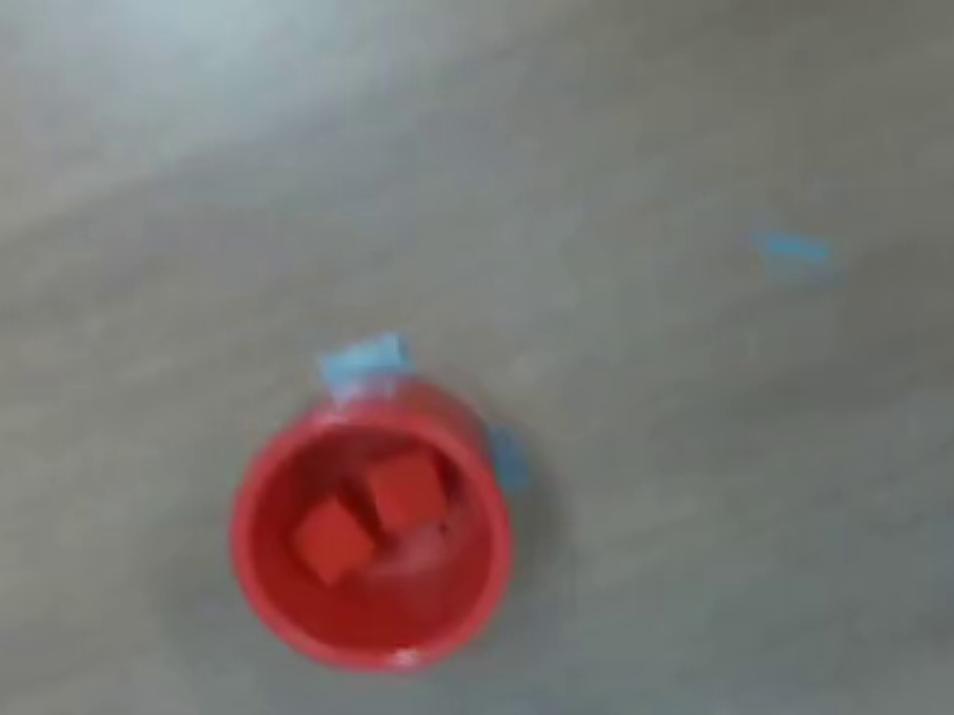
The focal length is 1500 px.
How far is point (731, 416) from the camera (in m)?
0.560
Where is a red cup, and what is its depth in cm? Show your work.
Position in the image: (431, 586)
Edge pixels: (236, 569), (501, 496)
Span in pixels = √((501 − 236)² + (569 − 496)²) = 275 px
Actual span ≈ 9.4 cm
Depth = focal length × actual span / span in pixels = 1500 × 9.4 / 275 = 51.3 cm
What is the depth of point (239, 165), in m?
0.532
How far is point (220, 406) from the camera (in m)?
0.566
